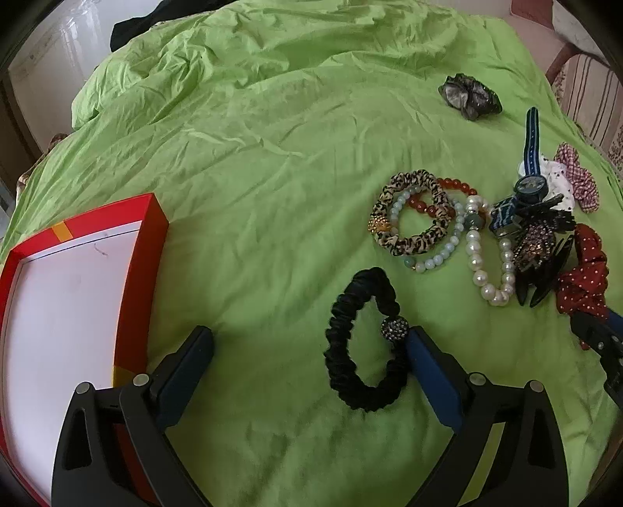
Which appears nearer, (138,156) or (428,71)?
(138,156)

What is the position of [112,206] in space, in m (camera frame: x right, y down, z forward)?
(-0.144, -0.040, 0.127)

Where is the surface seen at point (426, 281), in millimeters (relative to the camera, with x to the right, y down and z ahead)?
(61, 11, 115)

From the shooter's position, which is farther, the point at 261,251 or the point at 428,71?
the point at 428,71

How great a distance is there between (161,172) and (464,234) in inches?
10.01

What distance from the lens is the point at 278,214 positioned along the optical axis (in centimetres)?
14.4

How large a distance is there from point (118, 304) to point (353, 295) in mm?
141

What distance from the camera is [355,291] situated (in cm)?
10.2

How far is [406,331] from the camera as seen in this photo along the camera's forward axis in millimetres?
98

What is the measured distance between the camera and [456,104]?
23.4 centimetres

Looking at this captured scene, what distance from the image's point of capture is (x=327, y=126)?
198 millimetres

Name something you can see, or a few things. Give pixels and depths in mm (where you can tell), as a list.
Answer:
- red box (145,249): 118 mm
- black hair tie (364,343)
- green bedsheet (253,163): 174 mm

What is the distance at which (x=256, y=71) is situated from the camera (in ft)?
0.916

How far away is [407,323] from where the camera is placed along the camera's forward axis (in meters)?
0.100

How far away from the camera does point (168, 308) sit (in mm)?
115

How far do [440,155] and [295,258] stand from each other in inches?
6.35

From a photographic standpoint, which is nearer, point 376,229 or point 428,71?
point 376,229

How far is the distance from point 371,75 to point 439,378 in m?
0.374
